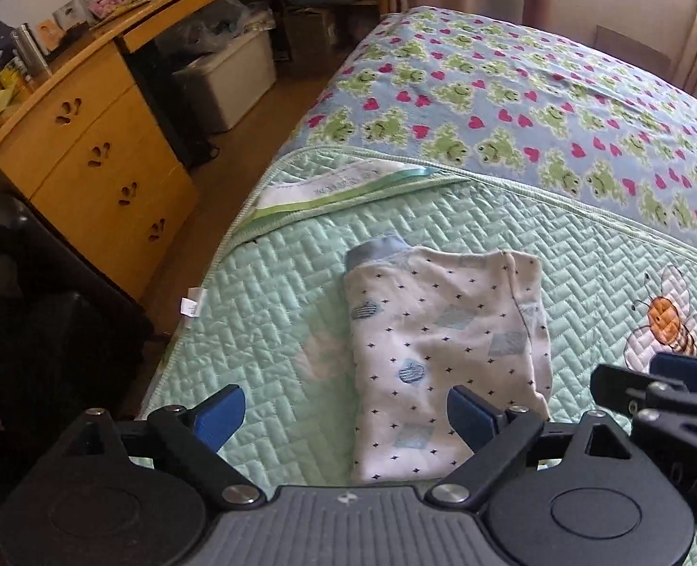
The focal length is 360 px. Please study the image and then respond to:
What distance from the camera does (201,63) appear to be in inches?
44.47

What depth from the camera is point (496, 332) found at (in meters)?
0.292

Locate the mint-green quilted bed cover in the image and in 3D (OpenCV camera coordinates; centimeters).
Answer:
[266,310], at (-8.3, 2.7, 35.4)

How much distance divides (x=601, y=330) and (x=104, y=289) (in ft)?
2.980

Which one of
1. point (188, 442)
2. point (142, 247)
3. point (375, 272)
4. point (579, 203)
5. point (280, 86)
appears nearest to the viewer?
point (188, 442)

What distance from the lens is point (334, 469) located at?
0.272 meters

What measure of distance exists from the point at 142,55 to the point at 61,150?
0.458 m

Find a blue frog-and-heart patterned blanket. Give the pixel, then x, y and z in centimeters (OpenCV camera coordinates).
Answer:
[509,100], at (28.5, -33.1, 53.2)

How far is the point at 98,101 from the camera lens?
2.049 feet

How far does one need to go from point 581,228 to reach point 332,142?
0.361 meters

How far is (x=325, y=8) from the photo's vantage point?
4.117 feet

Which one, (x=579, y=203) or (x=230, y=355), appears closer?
(x=230, y=355)

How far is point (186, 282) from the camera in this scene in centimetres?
101.1

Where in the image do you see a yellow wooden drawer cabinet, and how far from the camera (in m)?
(99,176), 0.707 m

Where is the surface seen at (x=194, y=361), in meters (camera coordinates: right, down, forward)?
(-0.158, 0.079, 0.337)

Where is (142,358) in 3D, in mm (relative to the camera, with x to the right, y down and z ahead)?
(-550, 195, 825)

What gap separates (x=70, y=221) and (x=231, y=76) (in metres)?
0.950

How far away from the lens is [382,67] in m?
0.597

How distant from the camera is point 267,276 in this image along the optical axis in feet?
1.228

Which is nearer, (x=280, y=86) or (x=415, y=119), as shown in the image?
(x=415, y=119)
